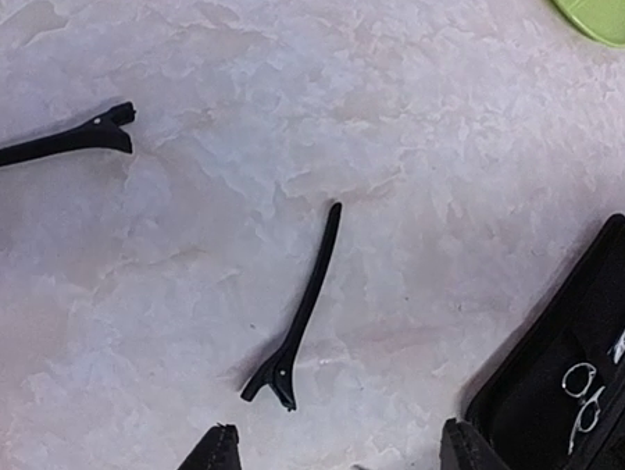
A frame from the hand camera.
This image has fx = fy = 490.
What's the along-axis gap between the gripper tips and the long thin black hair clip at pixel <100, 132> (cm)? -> 15.4cm.
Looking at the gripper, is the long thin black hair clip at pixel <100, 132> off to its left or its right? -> Left.
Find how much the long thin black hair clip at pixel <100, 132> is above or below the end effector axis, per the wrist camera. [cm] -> 2.0cm up.
